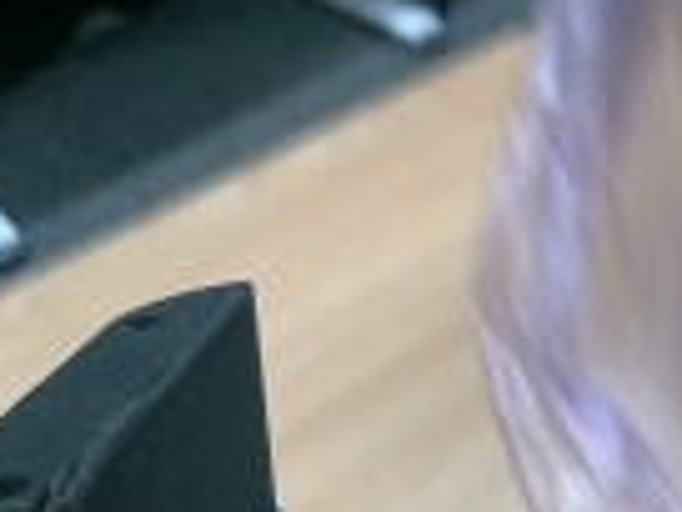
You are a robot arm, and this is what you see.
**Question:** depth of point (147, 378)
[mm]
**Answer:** Around 81 mm

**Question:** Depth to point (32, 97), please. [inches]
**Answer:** Around 80.4 in

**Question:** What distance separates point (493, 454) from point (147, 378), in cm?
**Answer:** Around 24.2 cm

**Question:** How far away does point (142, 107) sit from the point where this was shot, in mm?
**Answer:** Around 1941 mm

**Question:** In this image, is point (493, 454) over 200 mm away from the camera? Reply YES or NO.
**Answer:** YES

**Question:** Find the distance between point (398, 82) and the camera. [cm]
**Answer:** Around 182.8 cm

